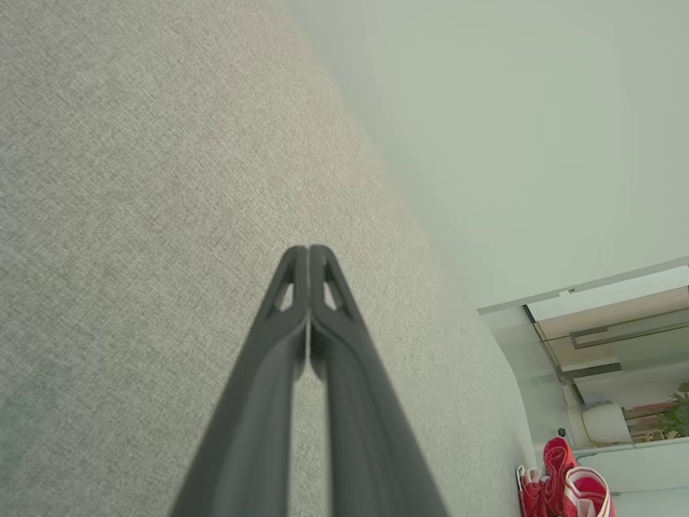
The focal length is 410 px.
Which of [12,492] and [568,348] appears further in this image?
[568,348]

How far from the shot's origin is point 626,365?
365.9 cm

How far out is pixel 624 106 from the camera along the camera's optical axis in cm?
70.0

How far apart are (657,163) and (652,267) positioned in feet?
0.786

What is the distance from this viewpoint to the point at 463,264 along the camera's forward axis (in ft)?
3.194

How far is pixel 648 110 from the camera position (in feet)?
2.290

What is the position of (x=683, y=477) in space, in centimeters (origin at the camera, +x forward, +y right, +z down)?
(284.8, 219.5, 141.9)

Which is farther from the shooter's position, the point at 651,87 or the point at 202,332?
the point at 651,87

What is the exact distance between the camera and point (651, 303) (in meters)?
3.229

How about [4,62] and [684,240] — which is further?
[684,240]

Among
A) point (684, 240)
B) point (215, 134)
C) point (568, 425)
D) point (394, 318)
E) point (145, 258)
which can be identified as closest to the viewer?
point (145, 258)

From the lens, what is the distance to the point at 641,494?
2.974m

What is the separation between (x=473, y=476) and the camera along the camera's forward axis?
0.390 m

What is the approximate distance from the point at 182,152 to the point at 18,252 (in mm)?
90

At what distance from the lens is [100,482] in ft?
0.471

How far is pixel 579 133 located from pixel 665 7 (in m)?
0.209

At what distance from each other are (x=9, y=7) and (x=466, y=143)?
2.455 feet

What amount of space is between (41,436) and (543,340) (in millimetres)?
4030

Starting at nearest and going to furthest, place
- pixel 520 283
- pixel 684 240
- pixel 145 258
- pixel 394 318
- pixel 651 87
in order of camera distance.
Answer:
pixel 145 258 < pixel 394 318 < pixel 651 87 < pixel 684 240 < pixel 520 283

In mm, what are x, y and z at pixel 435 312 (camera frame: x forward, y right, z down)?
(431, 91, 54)

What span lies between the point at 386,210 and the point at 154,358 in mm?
289

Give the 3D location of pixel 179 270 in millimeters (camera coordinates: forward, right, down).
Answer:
(180, -75, 6)

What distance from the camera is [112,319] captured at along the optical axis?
0.152m
